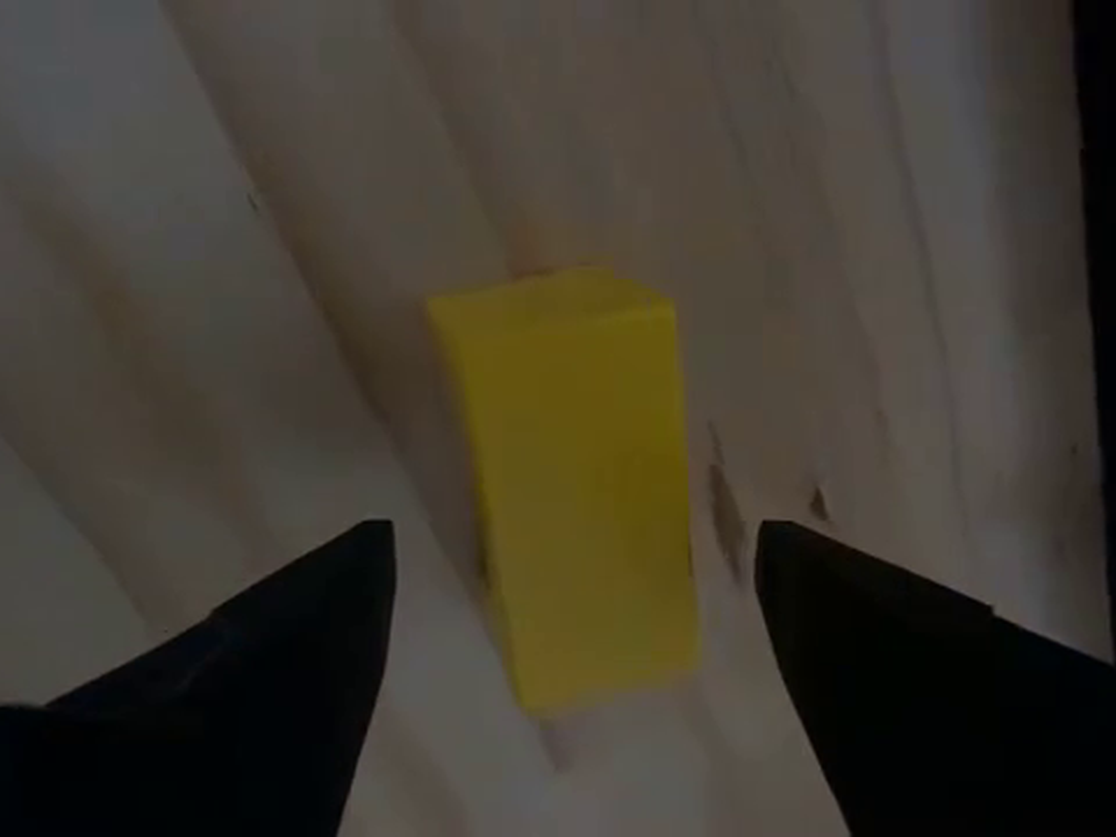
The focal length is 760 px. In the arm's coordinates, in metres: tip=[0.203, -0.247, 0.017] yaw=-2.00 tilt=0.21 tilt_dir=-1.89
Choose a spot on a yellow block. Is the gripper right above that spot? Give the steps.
Yellow block: pixel (573, 475)
Going straight down, the gripper lands at: (581, 550)
Gap right in the picture ≈ -0.004 m
Gap up in the picture ≈ 0.016 m
Picture right, in the arm's axes = (cos(yaw), sin(yaw)) = (cos(-2.00), sin(-2.00)) = (-0.416, -0.909)
Picture up, in the arm's axes = (-sin(yaw), cos(yaw)) = (0.909, -0.416)
Move = gap right × picture right + gap up × picture up = -0.004 × (-0.416, -0.909) + 0.016 × (0.909, -0.416) = (0.016, -0.003) m
Target = tip + move = (0.203, -0.247) + (0.016, -0.003) = (0.219, -0.250) m
Length of the move = √(0.016² + (-0.003)²) = 0.016 m
Lined up (within 0.02 m)? 0.016 < 0.02, so yes
